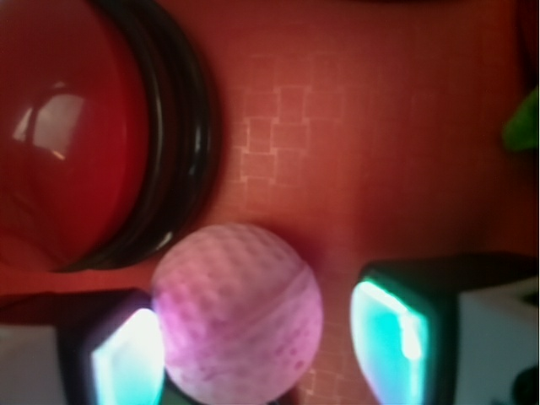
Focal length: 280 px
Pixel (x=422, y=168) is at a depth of 6.7 centimetres.
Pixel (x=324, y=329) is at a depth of 7.9 centimetres.
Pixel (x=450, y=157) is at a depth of 6.5 centimetres.
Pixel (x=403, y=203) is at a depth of 6.9 centimetres.
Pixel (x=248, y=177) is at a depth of 7.8 centimetres.
